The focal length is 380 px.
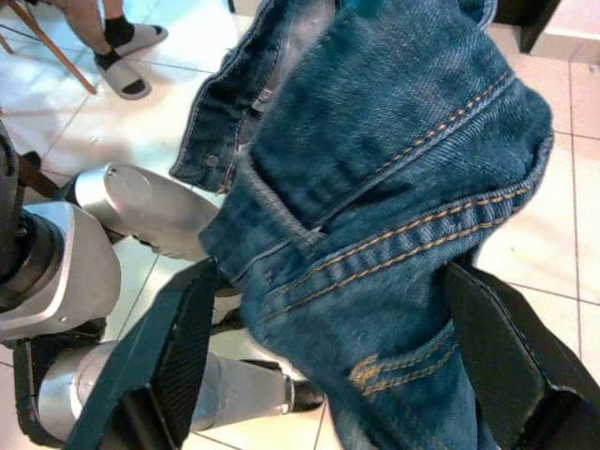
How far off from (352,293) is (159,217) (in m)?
0.358

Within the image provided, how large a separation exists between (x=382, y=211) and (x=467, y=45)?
0.166ft

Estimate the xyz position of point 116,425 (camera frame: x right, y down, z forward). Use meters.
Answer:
(-0.031, 0.035, 0.064)

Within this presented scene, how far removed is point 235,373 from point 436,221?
0.451 metres

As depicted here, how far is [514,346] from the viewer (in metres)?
0.077

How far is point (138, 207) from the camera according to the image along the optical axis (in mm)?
398

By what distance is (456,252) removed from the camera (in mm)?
106

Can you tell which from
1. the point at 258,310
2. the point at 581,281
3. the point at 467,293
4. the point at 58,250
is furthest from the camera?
the point at 581,281

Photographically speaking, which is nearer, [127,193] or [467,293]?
[467,293]

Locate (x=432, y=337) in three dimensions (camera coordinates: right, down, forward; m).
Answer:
(0.042, 0.037, 0.117)

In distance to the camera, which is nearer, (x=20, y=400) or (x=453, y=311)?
(x=453, y=311)

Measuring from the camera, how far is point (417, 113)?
0.107 metres

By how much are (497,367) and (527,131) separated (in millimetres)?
67

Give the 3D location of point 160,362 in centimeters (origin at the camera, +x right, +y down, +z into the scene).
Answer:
(-2.7, 2.8, 7.3)

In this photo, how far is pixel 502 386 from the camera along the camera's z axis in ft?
0.265

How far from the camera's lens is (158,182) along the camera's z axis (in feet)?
1.434

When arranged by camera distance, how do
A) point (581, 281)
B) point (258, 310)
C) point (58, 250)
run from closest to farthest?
point (258, 310), point (58, 250), point (581, 281)

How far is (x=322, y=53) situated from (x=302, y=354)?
0.314 feet

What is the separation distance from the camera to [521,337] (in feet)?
0.253

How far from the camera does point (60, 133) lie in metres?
1.110

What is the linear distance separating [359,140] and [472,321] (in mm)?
59

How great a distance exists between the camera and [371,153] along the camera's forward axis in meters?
0.114

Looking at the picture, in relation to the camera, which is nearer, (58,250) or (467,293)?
(467,293)
